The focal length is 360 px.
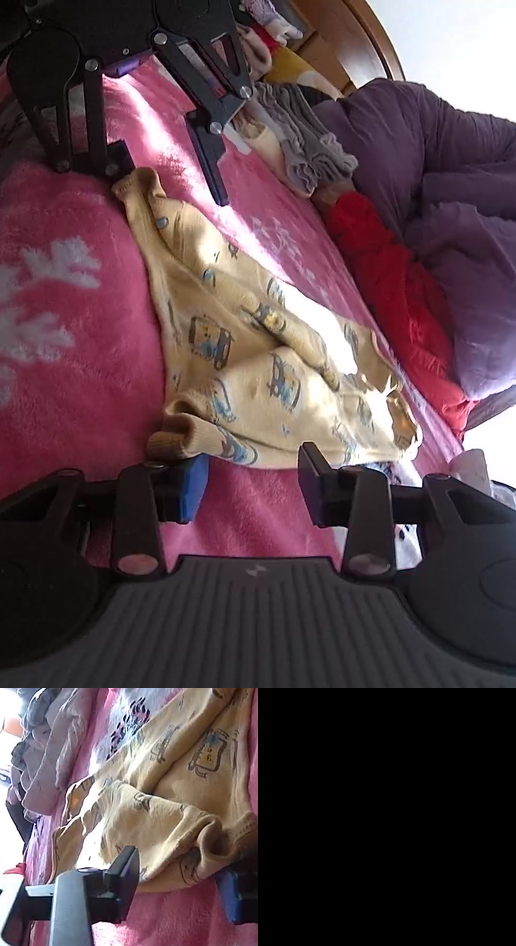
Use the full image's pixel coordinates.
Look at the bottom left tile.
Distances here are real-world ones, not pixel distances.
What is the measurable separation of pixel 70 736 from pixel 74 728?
1.5cm

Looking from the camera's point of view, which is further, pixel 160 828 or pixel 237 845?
pixel 160 828

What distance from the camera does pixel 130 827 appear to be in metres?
0.232

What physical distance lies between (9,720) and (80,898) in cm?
366.1

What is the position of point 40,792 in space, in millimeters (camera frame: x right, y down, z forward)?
(-176, -45, 695)

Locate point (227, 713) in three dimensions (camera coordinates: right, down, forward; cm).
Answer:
(5.6, -5.9, 19.3)

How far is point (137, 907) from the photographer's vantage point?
0.756 ft

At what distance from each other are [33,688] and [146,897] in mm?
866

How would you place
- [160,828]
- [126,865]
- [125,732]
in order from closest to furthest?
[126,865]
[160,828]
[125,732]

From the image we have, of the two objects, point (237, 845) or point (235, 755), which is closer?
point (237, 845)

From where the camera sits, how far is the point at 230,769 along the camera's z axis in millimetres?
177

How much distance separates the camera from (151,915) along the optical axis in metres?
0.209

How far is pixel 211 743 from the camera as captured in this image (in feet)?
0.652

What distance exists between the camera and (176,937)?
17.7 cm

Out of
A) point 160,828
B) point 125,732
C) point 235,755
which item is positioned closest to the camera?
point 235,755

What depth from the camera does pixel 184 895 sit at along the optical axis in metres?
0.182

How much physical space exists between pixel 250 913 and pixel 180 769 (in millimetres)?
133

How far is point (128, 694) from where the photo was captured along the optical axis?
16.92 inches

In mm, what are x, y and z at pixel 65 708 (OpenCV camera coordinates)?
(-123, -199, 643)

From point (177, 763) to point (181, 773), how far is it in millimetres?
11

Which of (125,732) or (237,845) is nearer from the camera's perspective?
(237,845)

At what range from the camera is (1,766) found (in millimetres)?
3513
